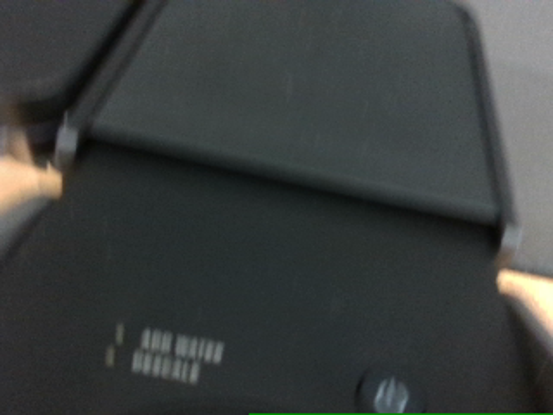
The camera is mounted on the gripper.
less depth (the surface at x=241, y=261 vs the surface at x=306, y=140)	the surface at x=241, y=261
the surface at x=161, y=334 observed depth	3.9 inches
camera-to-surface at x=375, y=402 distance	3.9 inches
distance from camera to the surface at x=61, y=341	3.8 inches
